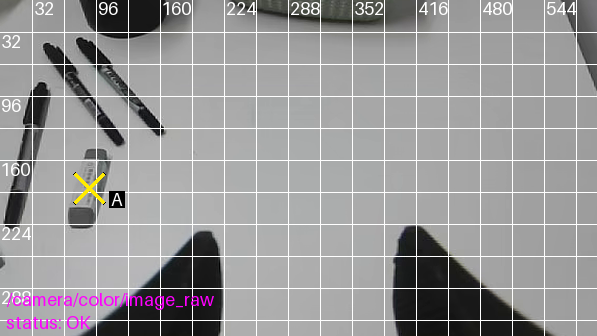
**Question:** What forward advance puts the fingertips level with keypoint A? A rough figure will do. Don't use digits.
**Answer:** Nine inches

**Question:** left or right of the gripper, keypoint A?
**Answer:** Left

